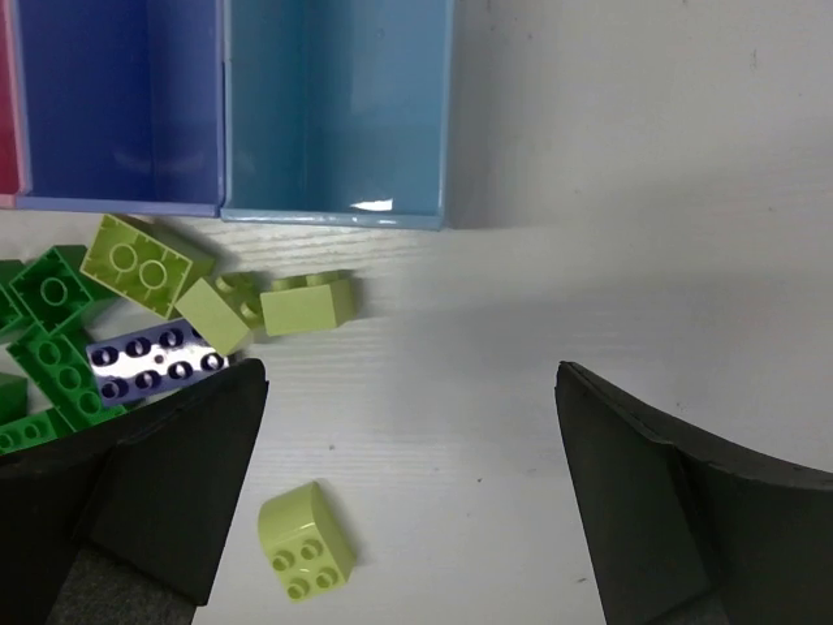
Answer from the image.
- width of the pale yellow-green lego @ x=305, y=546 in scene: 4 cm
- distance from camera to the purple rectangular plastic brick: 24 cm
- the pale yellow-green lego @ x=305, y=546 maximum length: 5 cm
